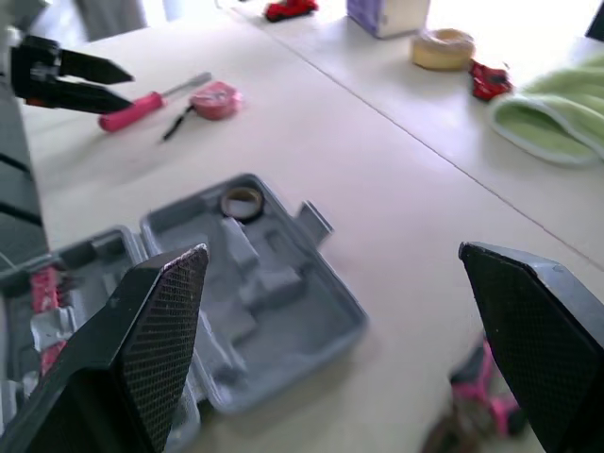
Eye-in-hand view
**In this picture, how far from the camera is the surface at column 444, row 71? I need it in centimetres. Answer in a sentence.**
The surface at column 444, row 71 has a depth from the camera of 52.4 cm.

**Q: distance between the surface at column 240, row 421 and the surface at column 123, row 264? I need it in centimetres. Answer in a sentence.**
The distance from the surface at column 240, row 421 to the surface at column 123, row 264 is 16.8 cm.

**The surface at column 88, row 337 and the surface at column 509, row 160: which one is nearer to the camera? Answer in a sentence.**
Of the surface at column 88, row 337 and the surface at column 509, row 160, the one in front from the camera's view is the surface at column 88, row 337.

